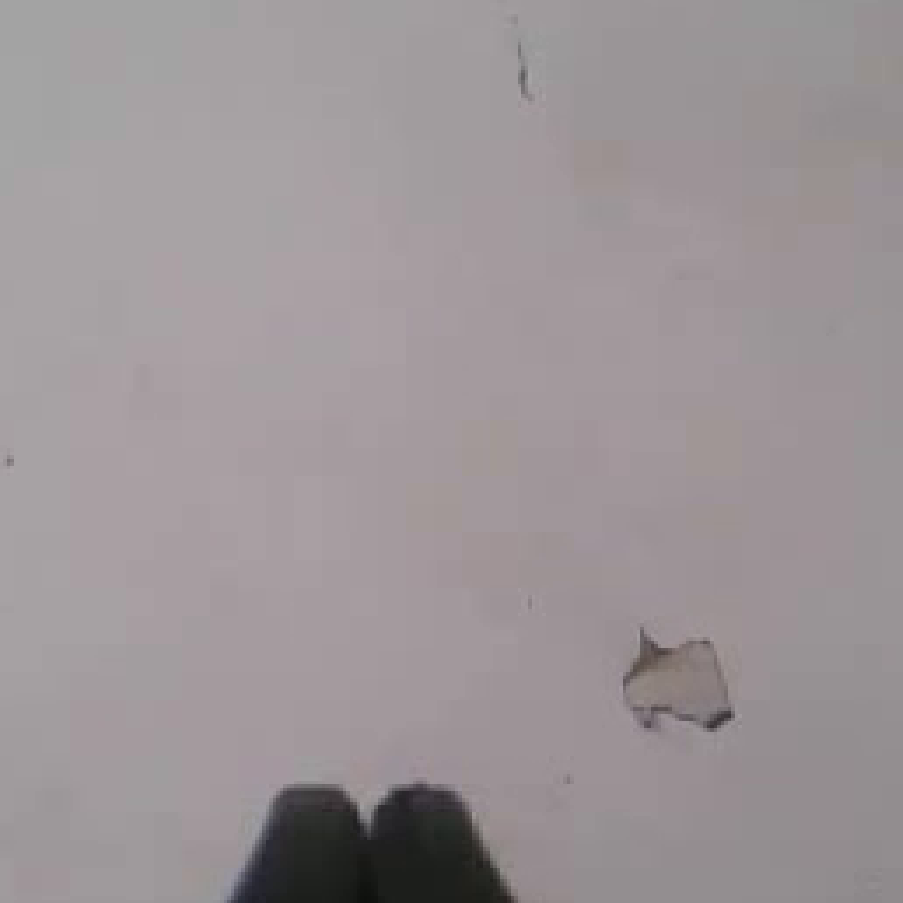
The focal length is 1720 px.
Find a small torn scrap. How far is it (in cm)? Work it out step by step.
Position in the image: (673, 680)
Edge pixels: (624, 677), (726, 683)
Span in pixels = √((726 − 624)² + (683 − 677)²) = 102 px
Real span ≈ 1.9 cm
Depth = focal length × real span ÷ span in pixels = 1720 × 1.9 ÷ 102 = 32.0 cm
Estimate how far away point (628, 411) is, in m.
0.374
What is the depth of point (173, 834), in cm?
27.6
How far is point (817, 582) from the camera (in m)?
0.345
